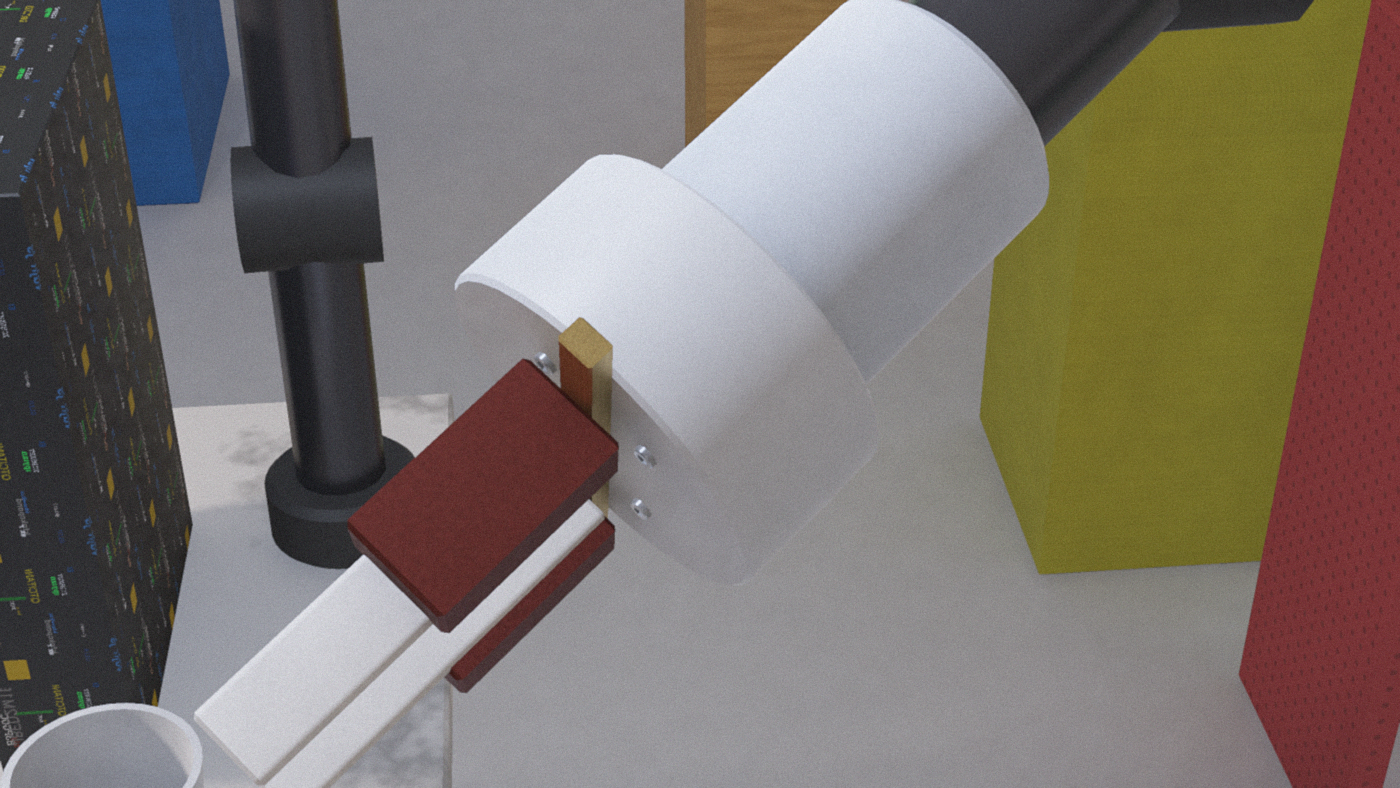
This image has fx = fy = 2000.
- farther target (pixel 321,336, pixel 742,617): pixel 742,617
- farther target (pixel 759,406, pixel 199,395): pixel 199,395
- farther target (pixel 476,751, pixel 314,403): pixel 476,751
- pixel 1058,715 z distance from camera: 2.0 m
